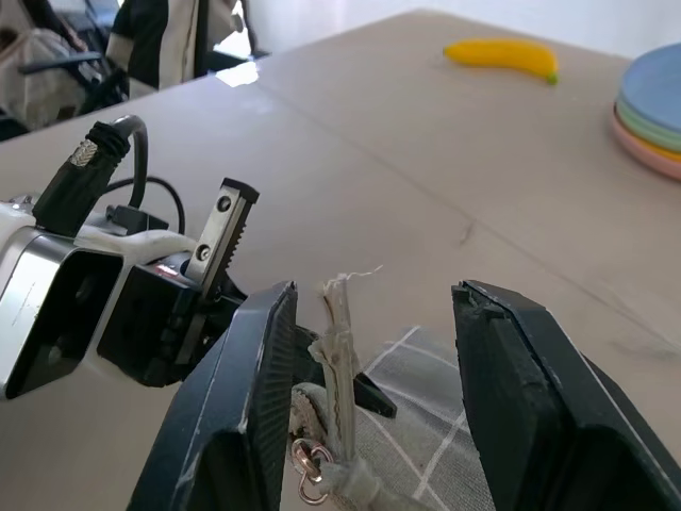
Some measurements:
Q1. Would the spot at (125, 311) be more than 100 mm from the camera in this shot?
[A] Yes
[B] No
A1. [A]

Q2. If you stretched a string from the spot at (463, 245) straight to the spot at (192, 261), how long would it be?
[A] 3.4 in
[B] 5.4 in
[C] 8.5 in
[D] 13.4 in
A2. [C]

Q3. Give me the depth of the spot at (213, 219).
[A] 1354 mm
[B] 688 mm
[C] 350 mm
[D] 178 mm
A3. [D]

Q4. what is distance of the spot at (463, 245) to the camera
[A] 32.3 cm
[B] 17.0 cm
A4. [A]

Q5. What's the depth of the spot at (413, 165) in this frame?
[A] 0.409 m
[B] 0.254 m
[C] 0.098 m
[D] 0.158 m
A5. [A]

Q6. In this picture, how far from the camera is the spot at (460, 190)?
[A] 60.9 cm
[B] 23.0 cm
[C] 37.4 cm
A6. [C]

